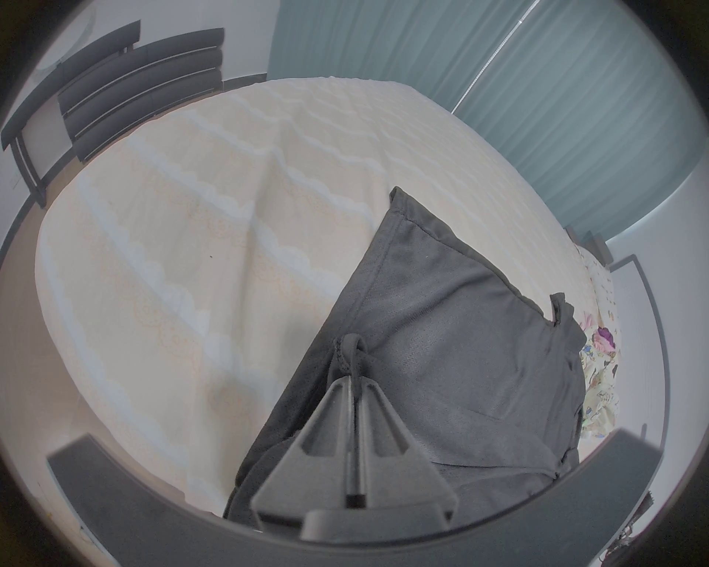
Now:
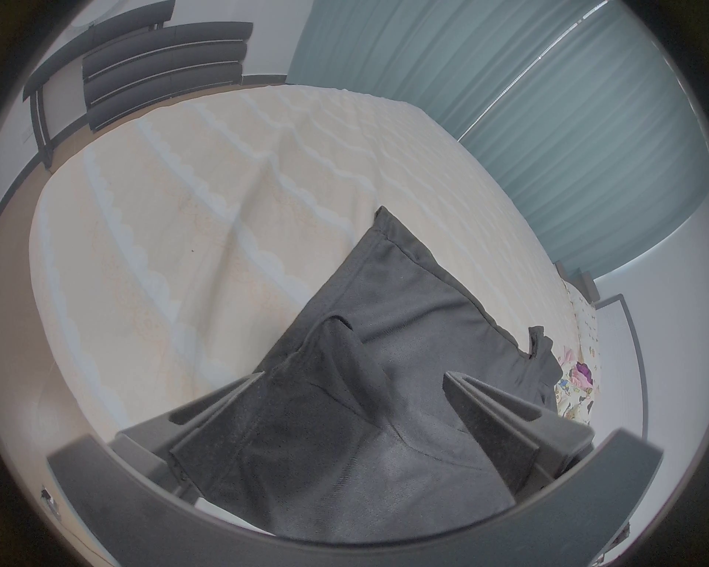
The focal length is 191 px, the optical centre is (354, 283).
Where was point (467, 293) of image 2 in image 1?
[490, 266]
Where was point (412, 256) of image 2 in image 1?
[433, 234]
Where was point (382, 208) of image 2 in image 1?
[397, 189]
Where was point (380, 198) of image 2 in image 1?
[391, 179]
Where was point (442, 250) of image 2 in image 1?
[459, 225]
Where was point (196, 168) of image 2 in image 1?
[199, 173]
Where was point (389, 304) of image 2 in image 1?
[420, 285]
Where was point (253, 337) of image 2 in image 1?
[290, 336]
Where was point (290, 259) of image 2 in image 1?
[314, 251]
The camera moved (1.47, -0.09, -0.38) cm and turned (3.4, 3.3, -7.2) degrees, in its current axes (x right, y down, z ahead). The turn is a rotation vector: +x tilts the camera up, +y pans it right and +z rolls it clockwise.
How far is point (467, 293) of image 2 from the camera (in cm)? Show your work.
Same point in image 1: (490, 266)
Lens distortion: too large to triangulate
Estimated depth ≈ 21.3 cm
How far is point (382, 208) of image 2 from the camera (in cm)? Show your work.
Same point in image 1: (397, 189)
Lens distortion: too large to triangulate
Estimated depth ≈ 19.7 cm
